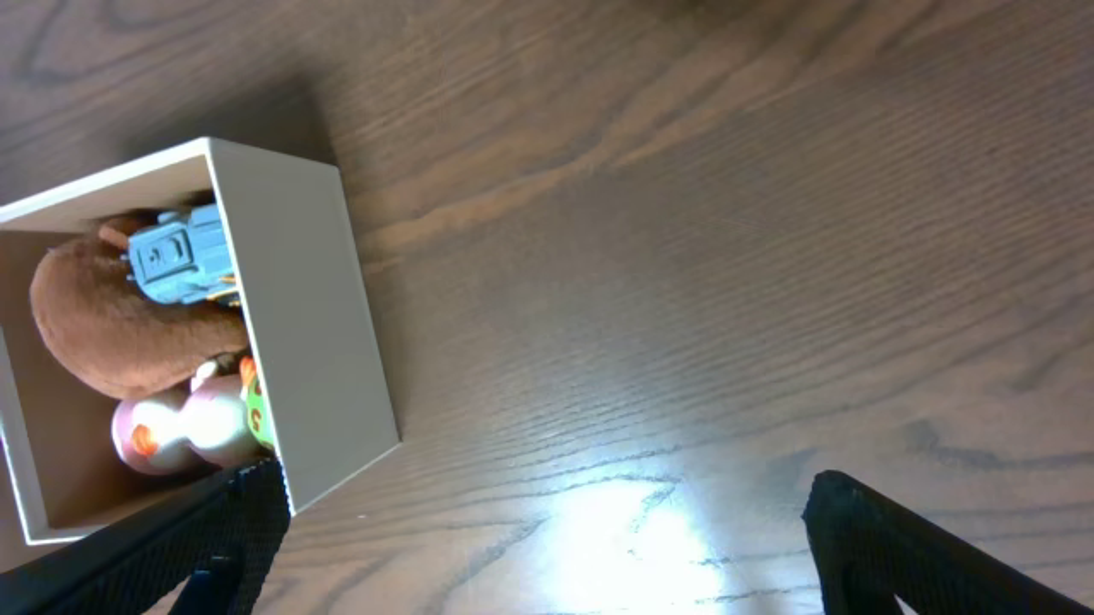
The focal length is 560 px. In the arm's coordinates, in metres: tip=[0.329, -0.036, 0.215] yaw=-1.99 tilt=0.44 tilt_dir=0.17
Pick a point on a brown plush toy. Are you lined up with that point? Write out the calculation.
Brown plush toy: at (130, 342)
Going straight down, the gripper lands at: (645, 340)
Error right in the picture ≈ -0.287 m
Error up in the picture ≈ -0.002 m
Picture right, in the arm's axes = (cos(yaw), sin(yaw)) = (cos(-1.99), sin(-1.99)) = (-0.407, -0.913)
Picture up, in the arm's axes = (-sin(yaw), cos(yaw)) = (0.913, -0.407)
Move = error right × picture right + error up × picture up = -0.287 × (-0.407, -0.913) + (-0.002) × (0.913, -0.407) = (0.115, 0.263) m
New position = tip + move = (0.329, -0.036) + (0.115, 0.263) = (0.444, 0.227) m
Distance to move = √(0.115² + 0.263²) = 0.287 m
Lined up (within 0.02 m)? 0.287 ≥ 0.02, so no
